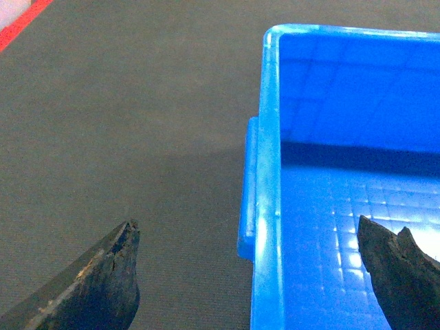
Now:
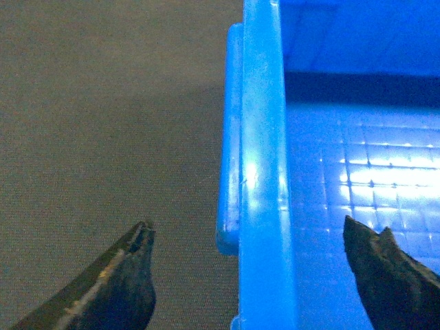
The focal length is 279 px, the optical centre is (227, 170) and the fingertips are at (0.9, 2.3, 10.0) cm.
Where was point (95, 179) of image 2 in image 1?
[136, 216]
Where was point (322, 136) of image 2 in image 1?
[316, 192]
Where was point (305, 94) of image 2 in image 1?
[306, 160]
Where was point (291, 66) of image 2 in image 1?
[293, 138]
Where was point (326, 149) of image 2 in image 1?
[321, 204]
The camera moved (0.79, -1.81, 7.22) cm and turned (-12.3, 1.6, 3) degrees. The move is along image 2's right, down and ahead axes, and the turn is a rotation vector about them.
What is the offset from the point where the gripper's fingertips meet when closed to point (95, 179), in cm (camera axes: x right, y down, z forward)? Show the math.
Match in image 1: (136, 216)
Lens distortion: small
Corrected for the turn = (136, 216) rotated by (12.3, -1.6, -3) degrees = (130, 161)
Disparity in x = 130 - 95 = 35 px
Pixels from centre = 130 - 227 = -97 px
Depth = (focal length · move right - pixels from centre · move ahead) / disparity = (279 · 0.79 - (-97) · 7.22) / 35 = (220.41 - (-700.34)) / 35 = 920.75 / 35 = 26.3 cm
Right of the camera = (x - centre x) · depth / focal length = (95 - 227) · 26.3 / 279 = -12.4 cm
Down from the camera = (y - centre y) · depth / focal length = (179 - 170) · 26.3 / 279 = 0.8 cm
Offset = (right, down, depth) - fingertips = (-12.4, 0.8, 26.3) - (0.9, 2.3, 10.0) = (-13.3, -1.5, 16.3) cm
If I closed now, would that point be between the fingertips? no
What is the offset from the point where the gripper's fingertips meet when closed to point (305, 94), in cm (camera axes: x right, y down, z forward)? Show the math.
Match in image 1: (306, 160)
Lens distortion: small
Corrected for the turn = (306, 160) rotated by (12.3, -1.6, -3) degrees = (298, 95)
Disparity in x = 298 - 305 = -7 px, too small to triangulate
Depth ≈ 29.4 cm
Right of the camera = (x - centre x) · depth / focal length = (305 - 227) · 29.4 / 279 = 8.2 cm
Down from the camera = (y - centre y) · depth / focal length = (94 - 170) · 29.4 / 279 = -8.0 cm
Offset = (right, down, depth) - fingertips = (8.2, -8.0, 29.4) - (0.9, 2.3, 10.0) = (7.3, -10.3, 19.4) cm
If I closed now, would that point be between the fingertips? no
